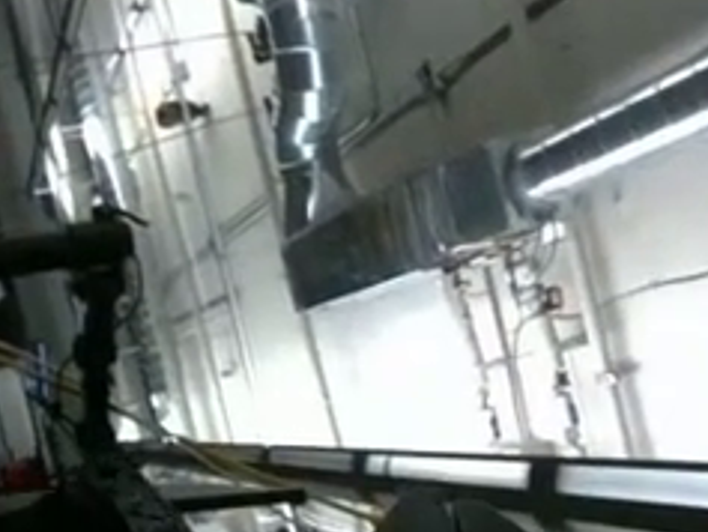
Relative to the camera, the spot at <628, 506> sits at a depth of 1.95 m.
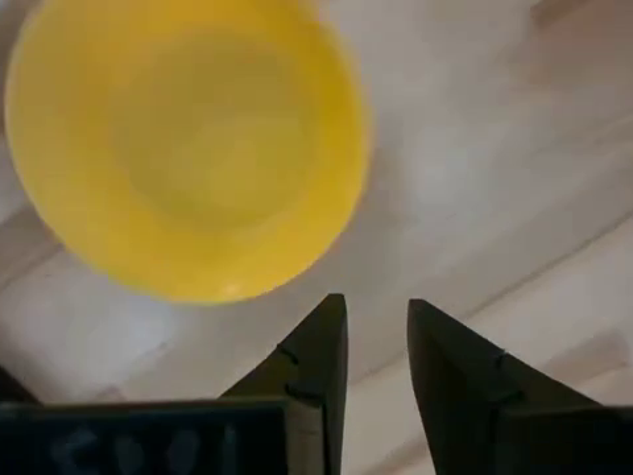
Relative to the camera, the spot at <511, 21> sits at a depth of 0.18 m.
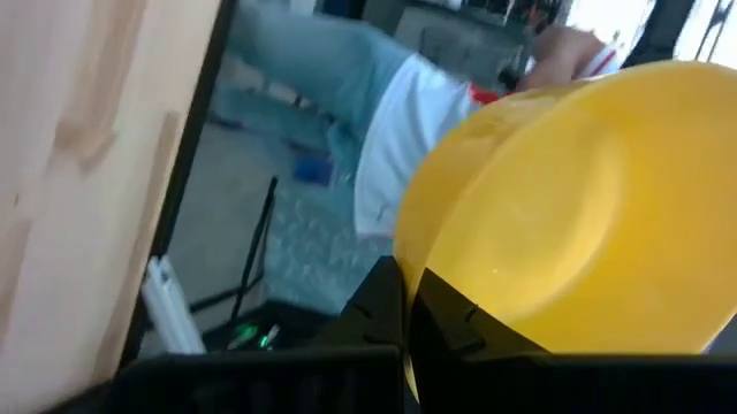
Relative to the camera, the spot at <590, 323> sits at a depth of 0.15 m.
